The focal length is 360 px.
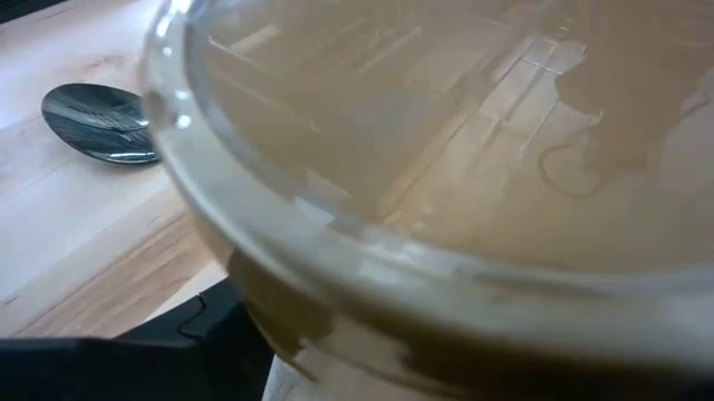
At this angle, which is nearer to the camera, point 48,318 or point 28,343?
point 28,343

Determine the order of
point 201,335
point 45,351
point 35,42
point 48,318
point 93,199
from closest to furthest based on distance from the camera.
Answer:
point 45,351 < point 201,335 < point 48,318 < point 93,199 < point 35,42

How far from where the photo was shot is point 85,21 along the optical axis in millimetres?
227

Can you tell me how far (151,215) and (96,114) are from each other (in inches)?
1.95

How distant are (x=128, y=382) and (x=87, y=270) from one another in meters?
0.120

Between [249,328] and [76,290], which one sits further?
[76,290]

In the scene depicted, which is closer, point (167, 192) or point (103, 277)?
point (103, 277)

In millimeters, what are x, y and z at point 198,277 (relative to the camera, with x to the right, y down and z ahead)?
(-60, 27, 133)

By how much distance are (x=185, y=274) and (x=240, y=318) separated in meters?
0.079

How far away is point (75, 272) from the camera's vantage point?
132 millimetres

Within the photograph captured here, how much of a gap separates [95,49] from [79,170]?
9.8 centimetres

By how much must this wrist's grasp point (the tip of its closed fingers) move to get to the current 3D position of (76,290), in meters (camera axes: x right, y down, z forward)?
(-0.112, 0.012, 0.019)

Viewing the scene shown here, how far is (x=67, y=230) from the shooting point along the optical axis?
0.142 meters

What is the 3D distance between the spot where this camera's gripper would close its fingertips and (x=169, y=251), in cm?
8.9

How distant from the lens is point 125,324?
12.2cm

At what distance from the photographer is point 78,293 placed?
128 mm

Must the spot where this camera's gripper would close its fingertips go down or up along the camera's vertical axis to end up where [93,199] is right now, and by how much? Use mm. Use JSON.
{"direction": "up", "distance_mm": 21}

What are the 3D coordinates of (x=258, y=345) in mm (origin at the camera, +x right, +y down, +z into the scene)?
(-21, 30, 76)

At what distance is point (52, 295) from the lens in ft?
0.416

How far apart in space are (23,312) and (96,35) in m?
0.178

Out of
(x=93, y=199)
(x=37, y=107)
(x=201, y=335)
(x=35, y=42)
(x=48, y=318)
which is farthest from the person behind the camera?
(x=35, y=42)

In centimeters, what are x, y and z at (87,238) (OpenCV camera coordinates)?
(-10.6, 1.4, 14.0)

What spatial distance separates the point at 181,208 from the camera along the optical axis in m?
0.150

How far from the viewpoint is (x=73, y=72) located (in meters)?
0.198

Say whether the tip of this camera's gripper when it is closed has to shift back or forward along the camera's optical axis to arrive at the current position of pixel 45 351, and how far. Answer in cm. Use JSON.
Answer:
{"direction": "back", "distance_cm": 7.5}

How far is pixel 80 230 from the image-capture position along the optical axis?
0.466 ft

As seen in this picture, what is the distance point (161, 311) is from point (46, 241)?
0.058 meters
